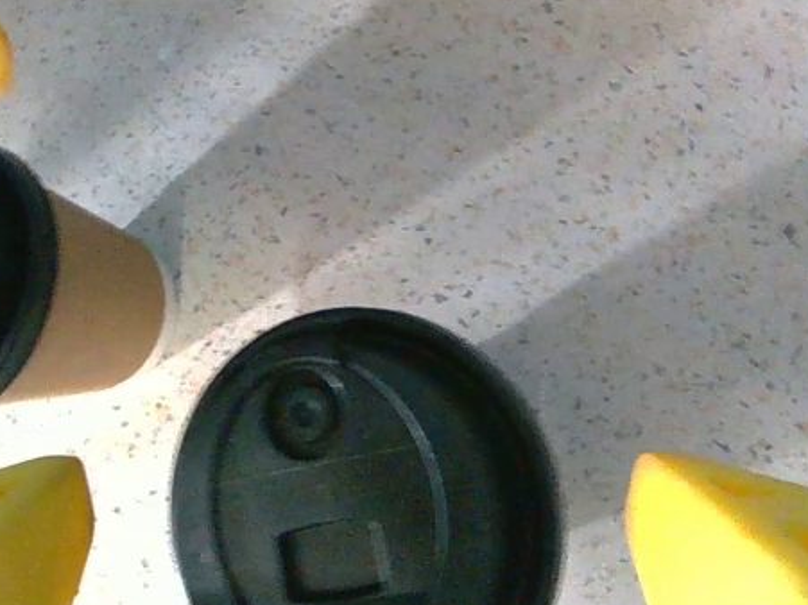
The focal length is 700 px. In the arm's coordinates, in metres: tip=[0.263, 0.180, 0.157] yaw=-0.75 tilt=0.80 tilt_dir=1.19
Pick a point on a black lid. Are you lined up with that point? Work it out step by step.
Black lid: pixel (366, 496)
Where the gripper would land, going straight down: (437, 471)
Gap right in the image ~ -0.014 m
Gap up in the image ~ -0.005 m
Image right, in the arm's axes = (cos(yaw), sin(yaw)) = (cos(-0.75), sin(-0.75)) = (0.732, -0.682)
Image up, in the arm's axes = (-sin(yaw), cos(yaw)) = (0.682, 0.732)
Move = gap right * image right + gap up * image up = -0.014 * (0.732, -0.682) + (-0.005) * (0.682, 0.732) = (-0.014, 0.006) m
New position = tip + move = (0.263, 0.180) + (-0.014, 0.006) = (0.249, 0.186) m
Distance to move = sqrt((-0.014)**2 + 0.006**2) = 0.015 m
Lined up (within 0.02 m)? 0.015 < 0.02, so yes
